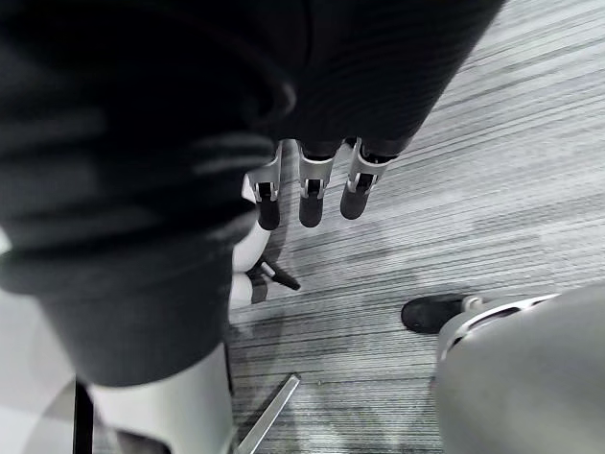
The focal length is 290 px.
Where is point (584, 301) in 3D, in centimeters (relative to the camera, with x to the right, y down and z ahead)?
(14.4, 3.8, 14.9)

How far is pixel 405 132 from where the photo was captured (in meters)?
0.084

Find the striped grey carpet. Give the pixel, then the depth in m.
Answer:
(531, 141), 0.530 m

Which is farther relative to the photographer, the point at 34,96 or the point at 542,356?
the point at 542,356

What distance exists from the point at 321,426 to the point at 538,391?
55.1 cm

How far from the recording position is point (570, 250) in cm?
47.8

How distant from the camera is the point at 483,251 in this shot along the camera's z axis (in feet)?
1.708

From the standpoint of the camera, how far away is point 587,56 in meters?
0.525

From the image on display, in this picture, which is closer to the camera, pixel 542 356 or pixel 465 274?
pixel 542 356

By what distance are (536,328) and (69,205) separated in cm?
20.1

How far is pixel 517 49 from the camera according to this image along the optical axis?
0.571 meters

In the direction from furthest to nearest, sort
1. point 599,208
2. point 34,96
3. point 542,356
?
point 599,208 → point 542,356 → point 34,96

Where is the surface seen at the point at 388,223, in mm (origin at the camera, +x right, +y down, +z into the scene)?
(174, -7, 593)

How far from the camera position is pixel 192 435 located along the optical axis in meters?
0.067

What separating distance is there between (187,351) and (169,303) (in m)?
0.014

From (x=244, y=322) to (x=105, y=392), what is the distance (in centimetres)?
65.6

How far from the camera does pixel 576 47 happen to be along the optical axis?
1.750ft

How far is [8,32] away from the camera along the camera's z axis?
3.2 cm
